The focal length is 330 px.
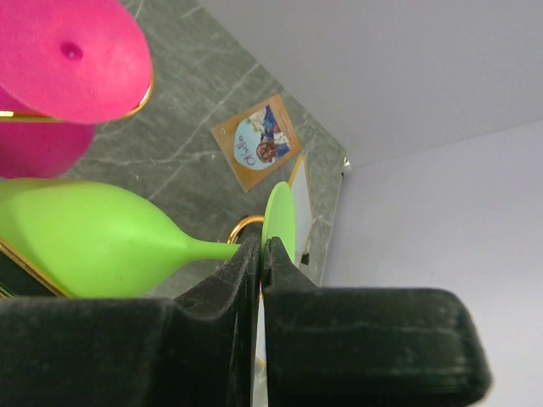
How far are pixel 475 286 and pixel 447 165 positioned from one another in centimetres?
26.5

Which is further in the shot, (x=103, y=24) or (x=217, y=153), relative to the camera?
(x=217, y=153)

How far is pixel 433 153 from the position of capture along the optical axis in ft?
2.43

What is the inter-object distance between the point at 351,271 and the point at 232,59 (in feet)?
1.66

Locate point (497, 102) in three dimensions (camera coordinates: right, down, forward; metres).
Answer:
(0.407, -0.183, 0.611)

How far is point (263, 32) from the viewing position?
24.92 inches

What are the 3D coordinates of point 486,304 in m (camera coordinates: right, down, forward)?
(0.334, 0.166, 0.528)

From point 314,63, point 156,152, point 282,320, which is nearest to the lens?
point 282,320

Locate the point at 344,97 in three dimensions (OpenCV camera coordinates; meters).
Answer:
(0.142, -0.224, 0.716)

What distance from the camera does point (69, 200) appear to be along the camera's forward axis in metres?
0.18

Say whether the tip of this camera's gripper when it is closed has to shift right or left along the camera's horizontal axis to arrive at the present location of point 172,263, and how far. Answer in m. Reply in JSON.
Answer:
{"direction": "left", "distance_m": 0.054}

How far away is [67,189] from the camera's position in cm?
18.6

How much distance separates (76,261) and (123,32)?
123 mm

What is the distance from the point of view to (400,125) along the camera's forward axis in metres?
0.73

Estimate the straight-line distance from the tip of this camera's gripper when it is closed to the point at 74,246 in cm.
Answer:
10.2

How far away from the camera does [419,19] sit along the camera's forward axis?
0.53m

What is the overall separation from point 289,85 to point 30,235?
64.5 centimetres

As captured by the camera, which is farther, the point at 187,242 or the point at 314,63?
the point at 314,63

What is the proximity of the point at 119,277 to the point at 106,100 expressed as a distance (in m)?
0.09

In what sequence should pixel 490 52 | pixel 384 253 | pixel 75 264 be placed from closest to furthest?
pixel 75 264
pixel 490 52
pixel 384 253

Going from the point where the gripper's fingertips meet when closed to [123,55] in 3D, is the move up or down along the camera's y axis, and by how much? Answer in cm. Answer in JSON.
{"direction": "up", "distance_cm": 9.5}

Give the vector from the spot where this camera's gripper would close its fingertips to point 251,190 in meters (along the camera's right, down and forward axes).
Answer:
(-0.046, -0.037, 0.475)

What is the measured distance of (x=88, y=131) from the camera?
0.804ft

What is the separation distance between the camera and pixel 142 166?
48.6cm

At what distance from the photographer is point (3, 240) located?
0.538 feet

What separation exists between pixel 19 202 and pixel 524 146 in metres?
0.74

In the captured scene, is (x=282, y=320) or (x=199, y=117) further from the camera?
(x=199, y=117)
